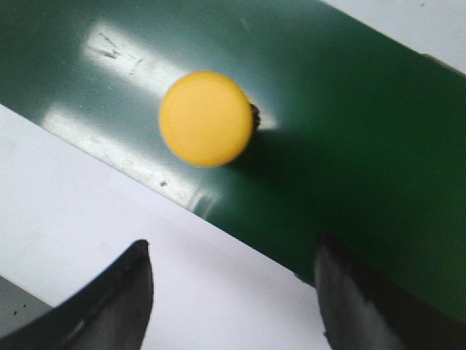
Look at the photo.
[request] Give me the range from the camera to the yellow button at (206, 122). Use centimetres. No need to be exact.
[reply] 10cm
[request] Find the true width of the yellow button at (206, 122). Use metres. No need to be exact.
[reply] 0.03m
